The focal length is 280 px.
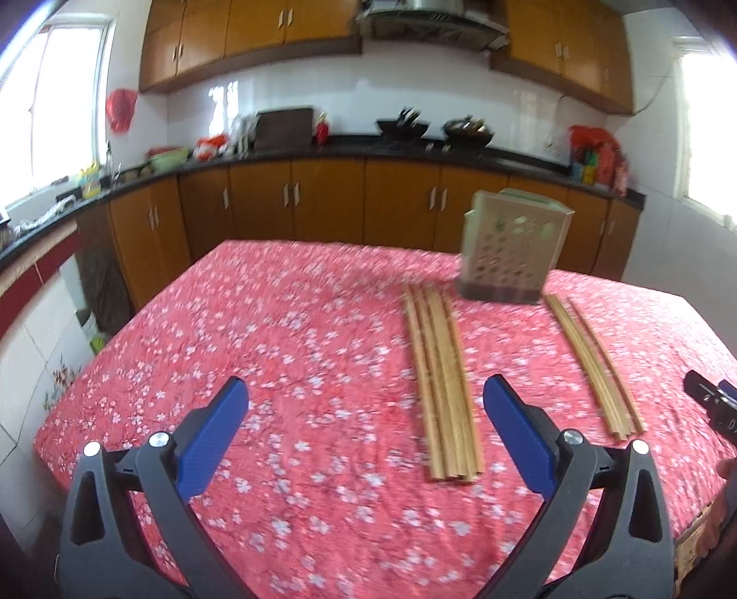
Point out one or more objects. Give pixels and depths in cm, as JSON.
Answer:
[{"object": "flowered red tablecloth", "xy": [277, 350], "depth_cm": 26.5}]

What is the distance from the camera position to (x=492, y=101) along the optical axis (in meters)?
1.467

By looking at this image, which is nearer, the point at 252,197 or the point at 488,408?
the point at 488,408

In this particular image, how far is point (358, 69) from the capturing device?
1.427 meters

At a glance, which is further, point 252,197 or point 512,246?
point 252,197

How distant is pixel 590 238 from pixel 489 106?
1121 millimetres

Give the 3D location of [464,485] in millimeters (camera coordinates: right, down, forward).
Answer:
(66, 126, 155)

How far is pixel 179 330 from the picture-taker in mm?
278

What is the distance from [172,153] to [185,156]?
0.135m

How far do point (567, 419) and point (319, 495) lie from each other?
0.711 ft

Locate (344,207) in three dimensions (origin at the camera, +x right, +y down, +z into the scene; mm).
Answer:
(-120, -485, 1407)

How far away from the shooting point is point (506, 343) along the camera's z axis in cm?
28.5

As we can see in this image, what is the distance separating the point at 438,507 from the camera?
0.467ft

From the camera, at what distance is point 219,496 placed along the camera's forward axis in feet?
0.446

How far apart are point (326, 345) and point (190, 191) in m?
1.647

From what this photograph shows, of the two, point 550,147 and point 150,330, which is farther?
point 550,147

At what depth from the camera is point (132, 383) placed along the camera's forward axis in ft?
0.659

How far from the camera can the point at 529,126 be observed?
1.518 metres
